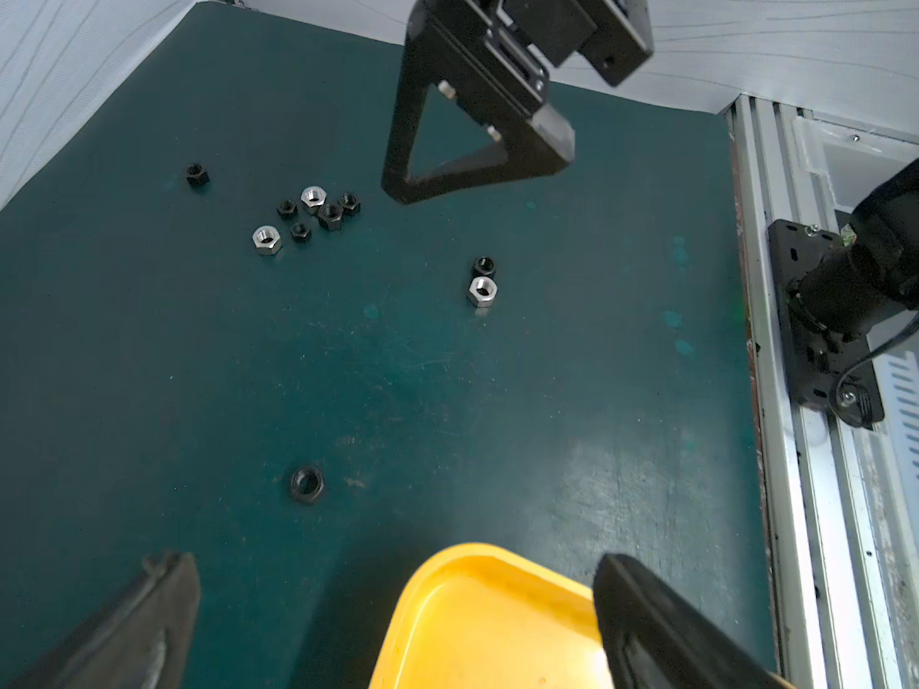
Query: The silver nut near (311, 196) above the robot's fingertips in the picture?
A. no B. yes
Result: B
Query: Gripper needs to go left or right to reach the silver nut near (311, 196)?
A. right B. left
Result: B
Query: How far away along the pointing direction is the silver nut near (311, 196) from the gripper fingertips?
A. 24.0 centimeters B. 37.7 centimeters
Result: B
